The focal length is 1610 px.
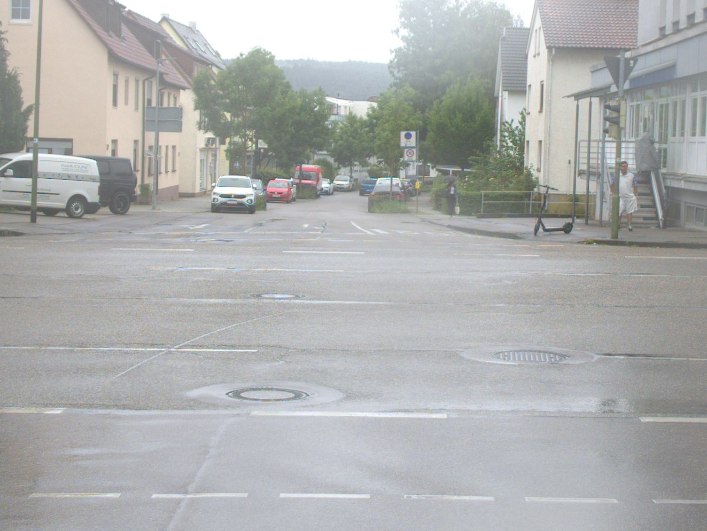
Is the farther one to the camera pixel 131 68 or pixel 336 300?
pixel 131 68

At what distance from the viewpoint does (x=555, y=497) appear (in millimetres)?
9304

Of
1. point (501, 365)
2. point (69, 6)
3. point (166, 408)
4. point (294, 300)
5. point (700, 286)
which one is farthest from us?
point (69, 6)

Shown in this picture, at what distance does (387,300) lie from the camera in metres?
20.8

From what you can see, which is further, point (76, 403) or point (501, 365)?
point (501, 365)

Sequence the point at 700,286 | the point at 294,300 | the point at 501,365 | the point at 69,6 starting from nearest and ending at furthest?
the point at 501,365 → the point at 294,300 → the point at 700,286 → the point at 69,6

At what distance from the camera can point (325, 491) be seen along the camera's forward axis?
9348 mm

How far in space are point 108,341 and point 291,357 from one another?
80.2 inches

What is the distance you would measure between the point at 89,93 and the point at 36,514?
58.4 m

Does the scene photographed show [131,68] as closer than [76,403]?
No

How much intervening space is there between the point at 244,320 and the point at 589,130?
57392 mm

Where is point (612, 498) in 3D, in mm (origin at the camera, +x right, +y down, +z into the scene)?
(1484, 1326, 9248)

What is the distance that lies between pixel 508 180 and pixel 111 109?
21408mm

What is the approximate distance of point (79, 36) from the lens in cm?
6555

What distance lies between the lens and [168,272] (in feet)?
79.1

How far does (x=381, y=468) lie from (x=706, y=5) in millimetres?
34324

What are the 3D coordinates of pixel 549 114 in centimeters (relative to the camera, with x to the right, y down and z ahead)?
(957, -727, 7843)

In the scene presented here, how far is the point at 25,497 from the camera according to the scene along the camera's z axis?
922 cm

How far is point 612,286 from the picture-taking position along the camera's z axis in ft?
75.7

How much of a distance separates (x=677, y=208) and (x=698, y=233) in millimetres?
6915

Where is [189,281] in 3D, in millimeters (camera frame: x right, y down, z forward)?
(-2315, 215, 22685)

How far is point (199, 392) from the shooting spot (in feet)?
44.7

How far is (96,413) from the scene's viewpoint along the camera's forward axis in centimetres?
1250
